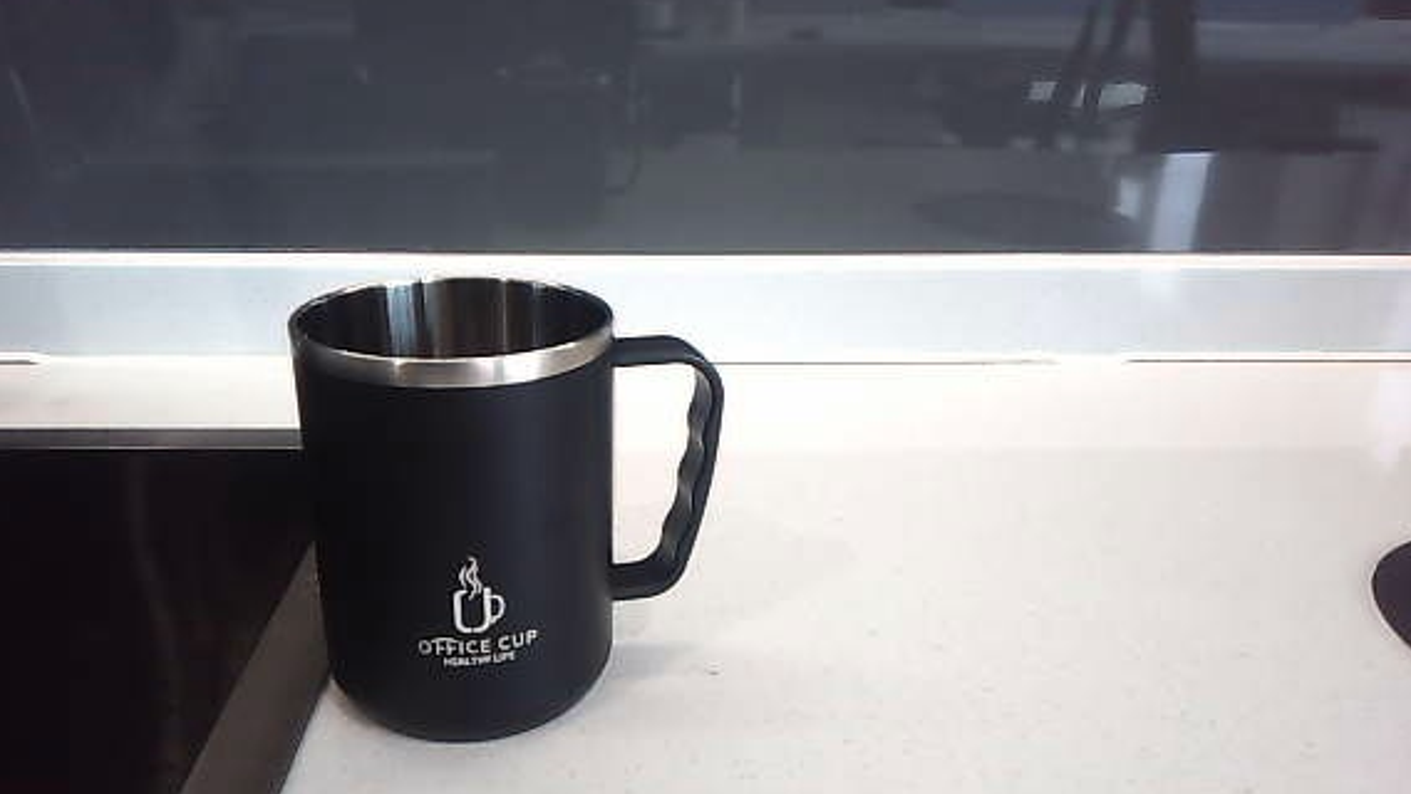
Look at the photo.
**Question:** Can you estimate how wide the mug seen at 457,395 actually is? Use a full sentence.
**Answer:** The mug seen at 457,395 measures 112 millimetres across.

